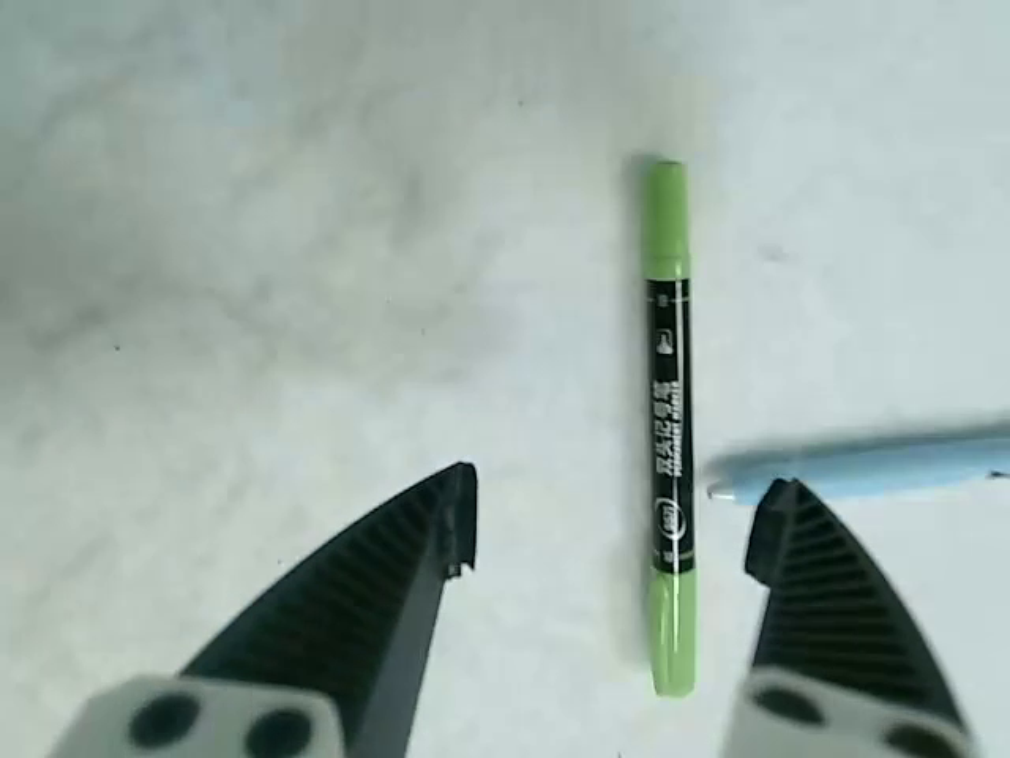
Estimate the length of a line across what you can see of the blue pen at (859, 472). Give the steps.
Real size ≈ 1.3 cm
Edges: (857, 449), (862, 494)
Apparent size = √((862 - 857)² + (494 - 449)²) = 45 px
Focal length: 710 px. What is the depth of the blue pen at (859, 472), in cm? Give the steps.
Distance from the camera = focal length × real size / apparent size = 710 × 1.3 / 45 = 20.5 cm
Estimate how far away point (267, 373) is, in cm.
16.6
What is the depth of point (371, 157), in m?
0.16
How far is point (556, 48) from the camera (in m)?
0.16
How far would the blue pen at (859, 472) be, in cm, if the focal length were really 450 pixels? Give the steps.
Distance from the camera = focal length × real size / apparent size = 450 × 1.3 / 45 = 13.0 cm
